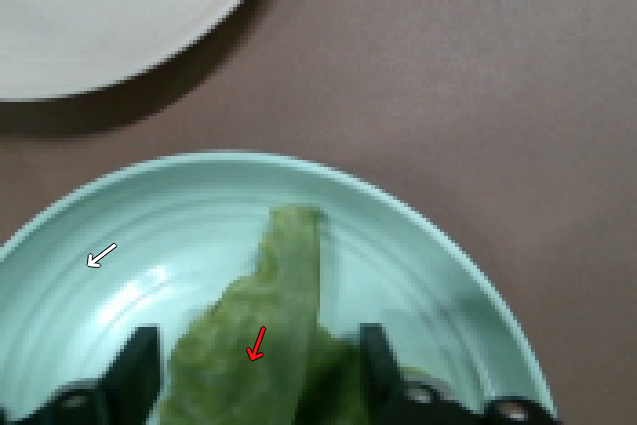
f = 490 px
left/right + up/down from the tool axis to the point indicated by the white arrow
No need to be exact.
Adjust 54 mm left and 29 mm up.
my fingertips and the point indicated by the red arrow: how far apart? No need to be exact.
It measures 19 mm.
